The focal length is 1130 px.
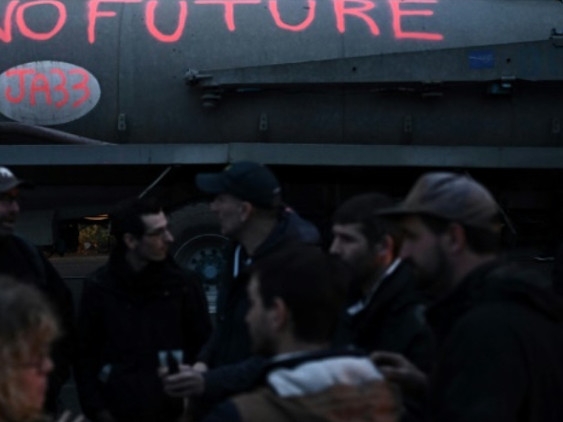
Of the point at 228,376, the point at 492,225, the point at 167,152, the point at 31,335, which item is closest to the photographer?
the point at 31,335

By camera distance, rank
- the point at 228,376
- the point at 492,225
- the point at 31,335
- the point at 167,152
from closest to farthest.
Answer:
the point at 31,335
the point at 492,225
the point at 228,376
the point at 167,152

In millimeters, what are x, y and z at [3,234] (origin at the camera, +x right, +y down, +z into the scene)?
(-1193, 102, 4805)

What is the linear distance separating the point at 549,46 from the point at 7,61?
15.3 feet

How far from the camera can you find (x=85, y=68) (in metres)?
9.70

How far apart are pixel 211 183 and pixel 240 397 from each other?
243cm

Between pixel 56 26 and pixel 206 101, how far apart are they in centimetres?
151

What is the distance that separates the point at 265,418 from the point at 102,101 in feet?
24.7

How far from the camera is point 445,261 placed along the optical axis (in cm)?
312

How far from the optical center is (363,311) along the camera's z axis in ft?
12.2

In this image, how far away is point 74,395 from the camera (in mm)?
7727

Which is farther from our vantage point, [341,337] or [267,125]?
[267,125]

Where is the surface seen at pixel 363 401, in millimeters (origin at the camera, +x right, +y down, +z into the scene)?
(182, 422, 2526)

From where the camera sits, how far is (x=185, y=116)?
9.74 m

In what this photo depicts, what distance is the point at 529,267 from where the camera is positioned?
10.5 ft

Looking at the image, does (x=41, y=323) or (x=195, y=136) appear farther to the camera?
(x=195, y=136)

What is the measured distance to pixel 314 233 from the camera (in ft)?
15.6

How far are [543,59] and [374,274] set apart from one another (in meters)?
6.20

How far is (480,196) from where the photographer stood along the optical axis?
3140 millimetres

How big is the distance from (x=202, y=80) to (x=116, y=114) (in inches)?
33.3

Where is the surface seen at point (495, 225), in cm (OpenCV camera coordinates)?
(60, 4, 320)

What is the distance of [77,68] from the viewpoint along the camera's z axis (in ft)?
31.8

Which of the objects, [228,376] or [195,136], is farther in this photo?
[195,136]
